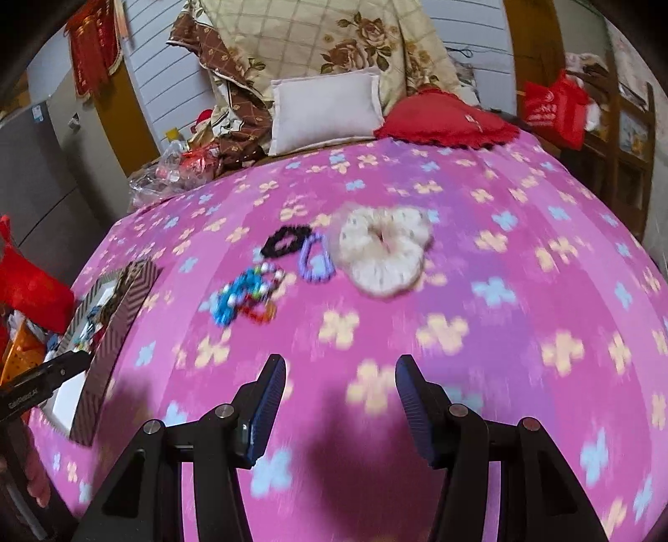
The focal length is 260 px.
**With the cream scrunchie at [382, 250] as zero, what's the depth of the black scrunchie at [286, 242]?
a) 5 centimeters
b) 13 centimeters
c) 8 centimeters**
c

**Let me know the depth of the surface at [175, 378].
a) 22 centimeters
b) 64 centimeters
c) 13 centimeters
d) 38 centimeters**
a

**How far into the scene is the surface at [225, 295], counting from the camera?
a) 14 centimeters
b) 26 centimeters
c) 4 centimeters
d) 8 centimeters**
b

**what depth is the surface at [320, 296] at
a) 26 centimeters
b) 10 centimeters
c) 16 centimeters**
a

**Camera-to-surface at [162, 196] range?
a) 44 centimeters
b) 129 centimeters
c) 75 centimeters
d) 219 centimeters**
c

**As seen in the photo, which lies farther from the camera: the surface at [218, 224] or the surface at [159, 221]?
a) the surface at [218, 224]
b) the surface at [159, 221]**
b

**Estimate depth: the surface at [288, 427].
a) 9 centimeters
b) 18 centimeters
c) 2 centimeters
d) 4 centimeters**
b

